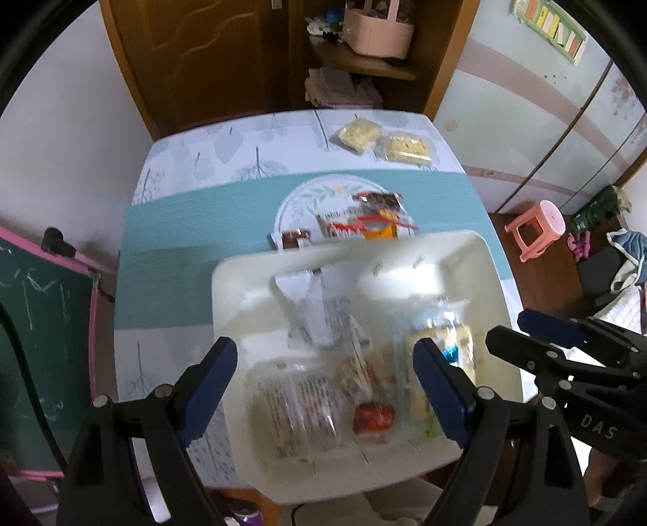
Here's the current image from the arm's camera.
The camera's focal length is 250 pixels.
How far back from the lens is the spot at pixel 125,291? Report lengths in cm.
30.0 cm
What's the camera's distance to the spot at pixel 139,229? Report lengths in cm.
33.8 cm
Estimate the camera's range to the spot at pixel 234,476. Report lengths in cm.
22.3 cm
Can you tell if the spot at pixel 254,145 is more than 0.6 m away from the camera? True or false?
false
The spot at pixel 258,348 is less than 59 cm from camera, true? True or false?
true
